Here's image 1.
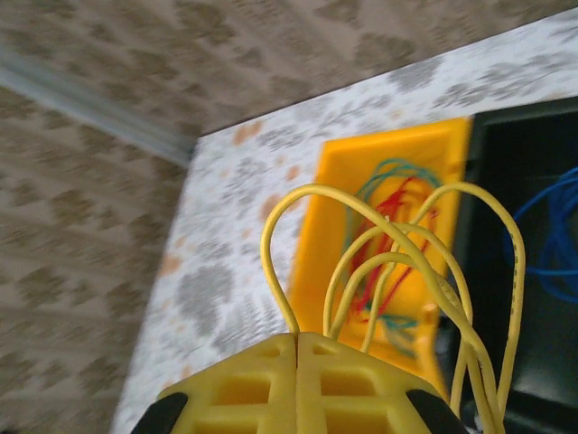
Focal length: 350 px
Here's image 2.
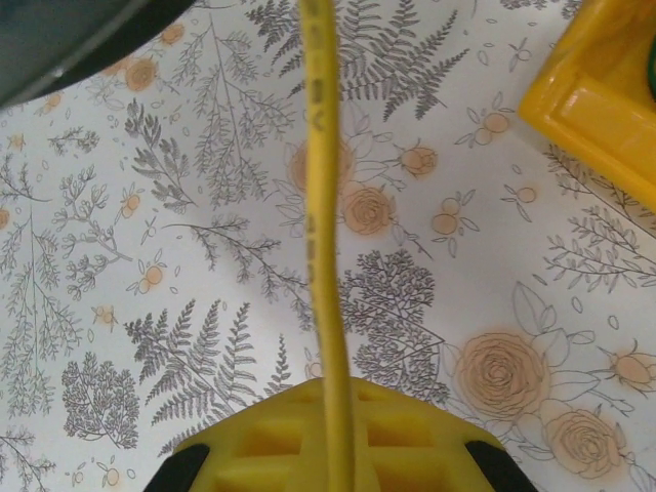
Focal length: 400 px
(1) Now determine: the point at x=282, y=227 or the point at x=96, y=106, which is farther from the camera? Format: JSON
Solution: {"value": "point at x=96, y=106"}
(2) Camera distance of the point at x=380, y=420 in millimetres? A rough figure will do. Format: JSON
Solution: {"value_mm": 71}
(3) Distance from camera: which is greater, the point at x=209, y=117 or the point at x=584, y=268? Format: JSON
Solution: {"value": "point at x=209, y=117"}
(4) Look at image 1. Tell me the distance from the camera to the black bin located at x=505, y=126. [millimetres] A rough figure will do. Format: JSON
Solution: {"value_mm": 196}
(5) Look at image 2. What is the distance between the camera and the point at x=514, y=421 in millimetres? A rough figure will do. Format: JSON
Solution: {"value_mm": 180}
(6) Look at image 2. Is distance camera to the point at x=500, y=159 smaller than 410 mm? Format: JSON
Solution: {"value": true}
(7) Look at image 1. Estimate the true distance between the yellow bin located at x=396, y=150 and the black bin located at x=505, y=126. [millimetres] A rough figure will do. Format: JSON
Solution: {"value_mm": 75}
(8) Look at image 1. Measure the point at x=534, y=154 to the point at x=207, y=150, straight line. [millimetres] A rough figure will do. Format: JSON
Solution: {"value_mm": 542}
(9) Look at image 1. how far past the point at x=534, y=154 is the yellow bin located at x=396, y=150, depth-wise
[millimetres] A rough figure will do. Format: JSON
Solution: {"value_mm": 43}
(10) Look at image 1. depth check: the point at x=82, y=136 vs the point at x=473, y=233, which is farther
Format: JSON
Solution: {"value": "point at x=82, y=136"}
